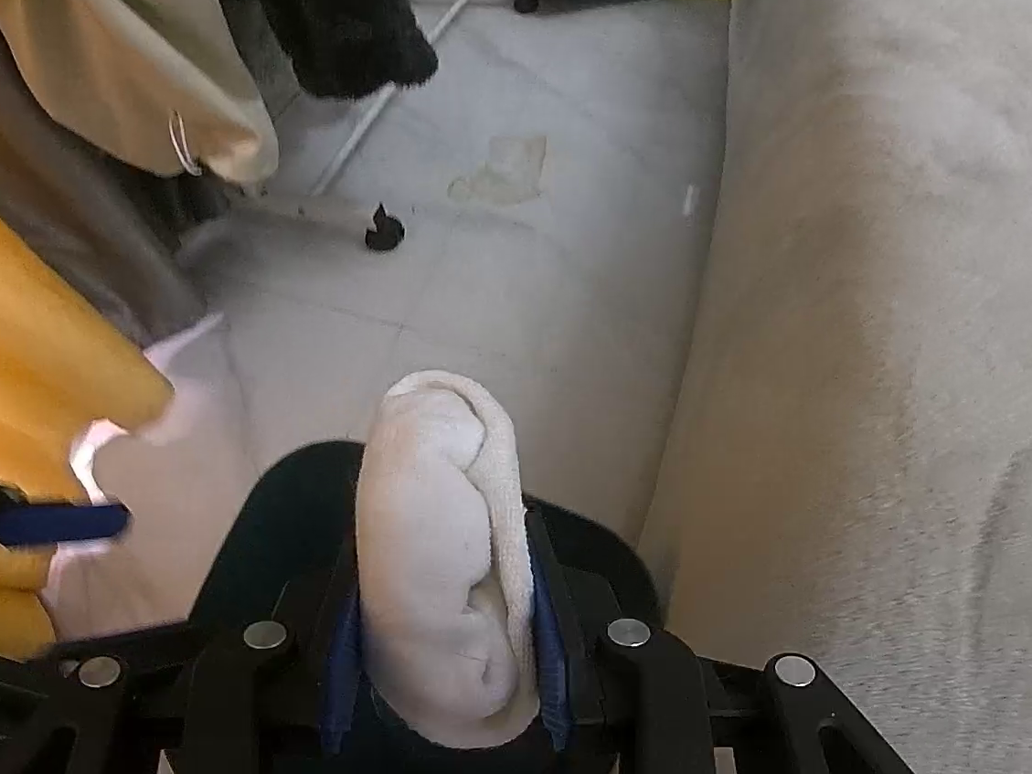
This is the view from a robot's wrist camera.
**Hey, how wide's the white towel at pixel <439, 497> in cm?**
2.9 cm

